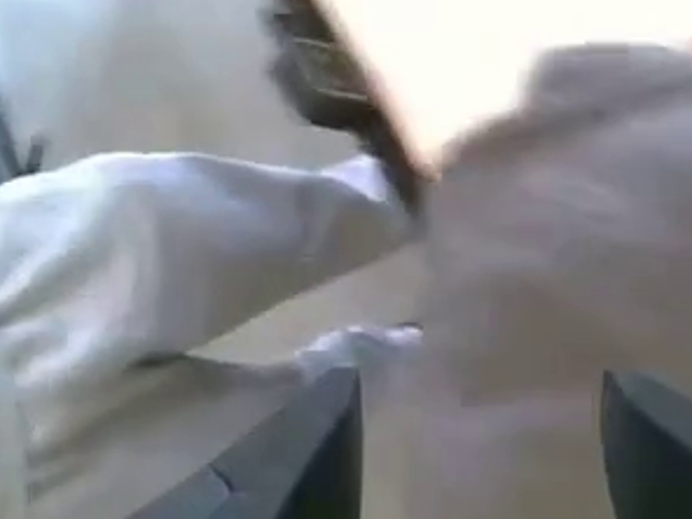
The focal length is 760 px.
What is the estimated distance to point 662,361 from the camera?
219mm

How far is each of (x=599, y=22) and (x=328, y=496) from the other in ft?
1.202

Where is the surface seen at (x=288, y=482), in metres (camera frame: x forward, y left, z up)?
(0.070, 0.005, -0.020)

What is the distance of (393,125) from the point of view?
1.544 feet

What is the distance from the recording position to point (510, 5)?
420 mm

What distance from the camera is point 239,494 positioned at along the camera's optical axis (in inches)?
2.69

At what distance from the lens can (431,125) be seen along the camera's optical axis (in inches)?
17.85

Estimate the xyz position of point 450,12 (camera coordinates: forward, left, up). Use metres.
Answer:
(0.445, -0.062, 0.146)

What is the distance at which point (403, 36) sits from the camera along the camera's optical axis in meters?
0.468

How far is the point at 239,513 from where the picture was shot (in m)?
0.065

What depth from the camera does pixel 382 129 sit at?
0.473 metres

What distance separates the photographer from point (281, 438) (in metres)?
0.081

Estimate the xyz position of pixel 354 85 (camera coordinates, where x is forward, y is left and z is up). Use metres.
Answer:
(0.460, -0.006, 0.105)
